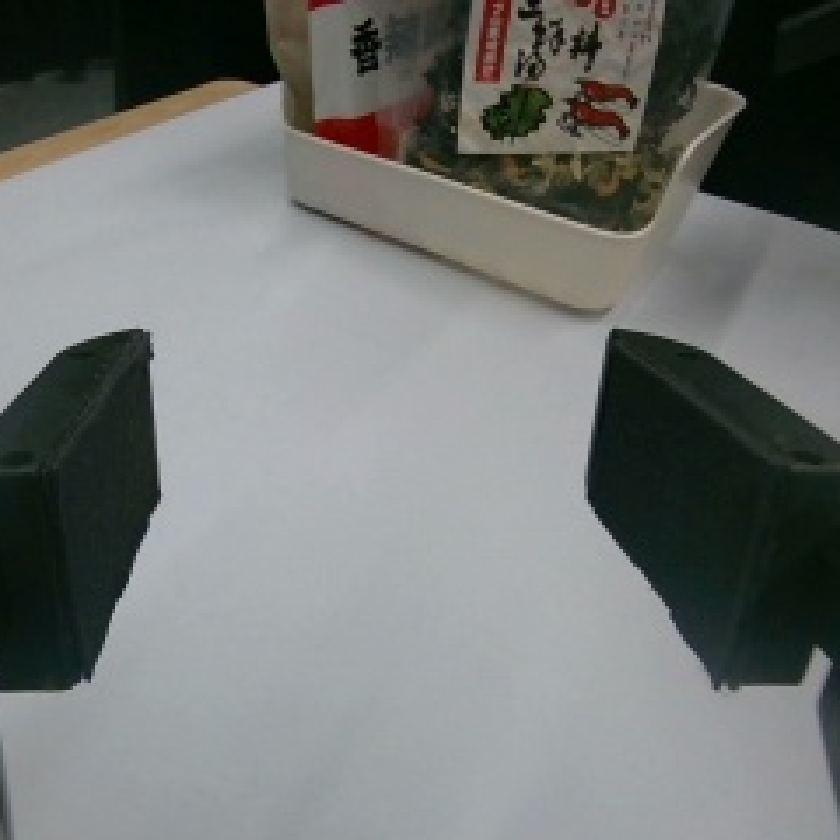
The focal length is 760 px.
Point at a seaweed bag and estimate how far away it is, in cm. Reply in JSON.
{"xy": [523, 96], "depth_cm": 38.5}
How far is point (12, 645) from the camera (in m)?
0.08
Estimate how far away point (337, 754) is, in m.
0.21
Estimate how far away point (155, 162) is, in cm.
51.1
